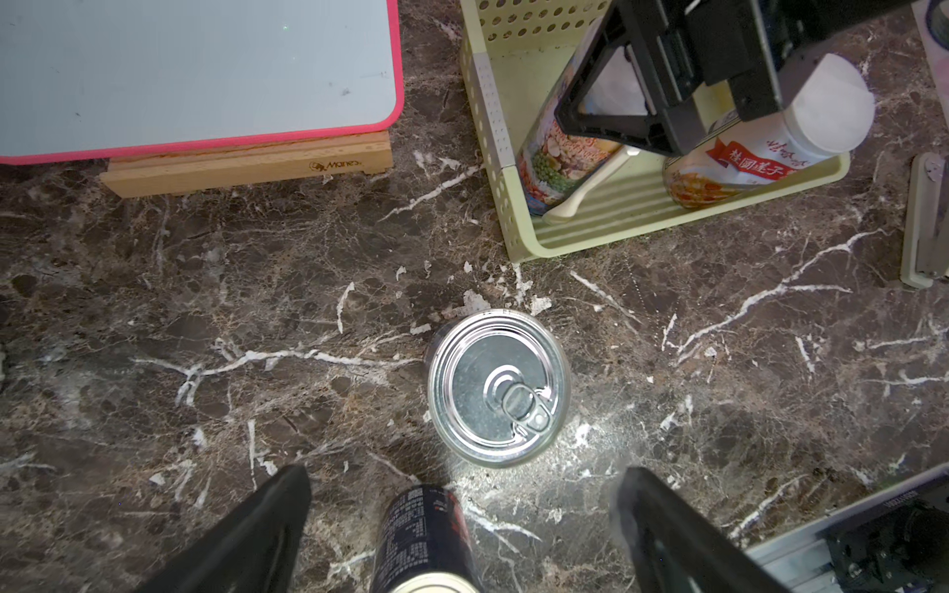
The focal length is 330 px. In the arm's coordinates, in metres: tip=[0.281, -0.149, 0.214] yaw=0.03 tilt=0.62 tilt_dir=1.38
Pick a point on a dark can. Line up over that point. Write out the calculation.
Dark can: pixel (423, 550)
Spot straight below the gripper: (438, 415)
Gap right in the image ≈ -0.007 m
Gap up in the image ≈ -0.078 m
Image right, in the arm's axes = (cos(yaw), sin(yaw)) = (cos(0.03), sin(0.03)) = (1.000, 0.030)
Image up, in the arm's axes = (-sin(yaw), cos(yaw)) = (-0.030, 1.000)
Move = gap right * image right + gap up * image up = -0.007 * (1.000, 0.030) + (-0.078) * (-0.030, 1.000) = (-0.005, -0.078) m
Target = tip + move = (0.281, -0.149) + (-0.005, -0.078) = (0.276, -0.227) m
Distance to move = sqrt((-0.005)^2 + (-0.078)^2) = 0.078 m
Lined up to begin with (within 0.02 m)? 0.078 >= 0.02, so no
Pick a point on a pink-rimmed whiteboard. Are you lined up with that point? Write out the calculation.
Pink-rimmed whiteboard: pixel (126, 77)
Spot straight below the gripper: (438, 415)
Gap right in the image ≈ -0.177 m
Gap up in the image ≈ 0.177 m
Image right, in the arm's axes = (cos(yaw), sin(yaw)) = (cos(0.03), sin(0.03)) = (1.000, 0.030)
Image up, in the arm's axes = (-sin(yaw), cos(yaw)) = (-0.030, 1.000)
Move = gap right * image right + gap up * image up = -0.177 * (1.000, 0.030) + 0.177 * (-0.030, 1.000) = (-0.182, 0.172) m
Target = tip + move = (0.281, -0.149) + (-0.182, 0.172) = (0.099, 0.023) m
Distance to move = sqrt((-0.182)^2 + 0.172^2) = 0.250 m
Lined up (within 0.02 m)? 0.250 >= 0.02, so no
